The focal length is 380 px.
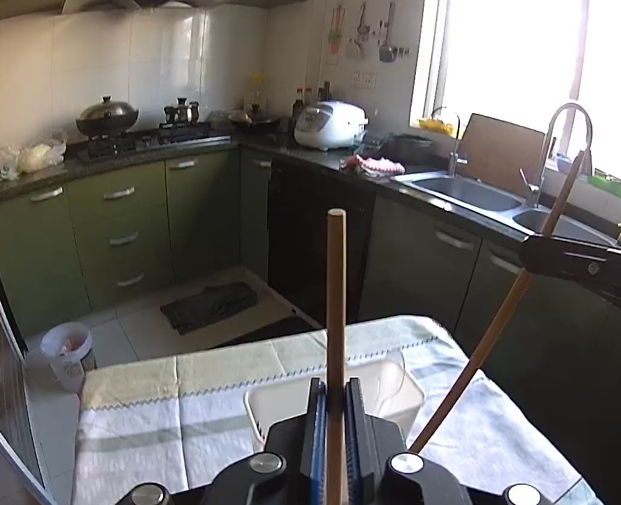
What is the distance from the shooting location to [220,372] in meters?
0.507

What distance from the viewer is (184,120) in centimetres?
181.5

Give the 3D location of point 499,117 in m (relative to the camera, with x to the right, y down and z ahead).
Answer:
(0.808, -0.618, 1.429)

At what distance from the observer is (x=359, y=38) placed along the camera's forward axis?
1.746 metres

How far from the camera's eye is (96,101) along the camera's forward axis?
1683 millimetres

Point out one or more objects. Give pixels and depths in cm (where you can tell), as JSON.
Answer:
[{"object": "white utensil basket", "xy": [399, 394], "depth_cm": 30.5}, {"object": "wooden chopstick", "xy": [336, 326]}, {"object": "cloth-covered counter", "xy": [152, 436], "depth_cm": 39.4}]

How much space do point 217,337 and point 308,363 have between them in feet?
3.998

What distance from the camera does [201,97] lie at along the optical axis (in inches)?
82.30

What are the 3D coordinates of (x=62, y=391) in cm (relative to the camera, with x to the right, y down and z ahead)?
(-104.6, 53.5, 123.8)

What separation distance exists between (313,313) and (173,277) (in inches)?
29.97

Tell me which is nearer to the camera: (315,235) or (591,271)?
(591,271)

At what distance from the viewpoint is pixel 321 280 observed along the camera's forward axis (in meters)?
1.560

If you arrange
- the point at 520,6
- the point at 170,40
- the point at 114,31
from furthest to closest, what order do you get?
the point at 170,40 > the point at 114,31 > the point at 520,6

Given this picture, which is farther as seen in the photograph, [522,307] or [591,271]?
[522,307]

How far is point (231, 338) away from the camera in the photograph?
5.427 feet

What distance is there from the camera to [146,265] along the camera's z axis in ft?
5.647

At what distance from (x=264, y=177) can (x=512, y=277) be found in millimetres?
1164

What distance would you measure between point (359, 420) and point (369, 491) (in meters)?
0.025
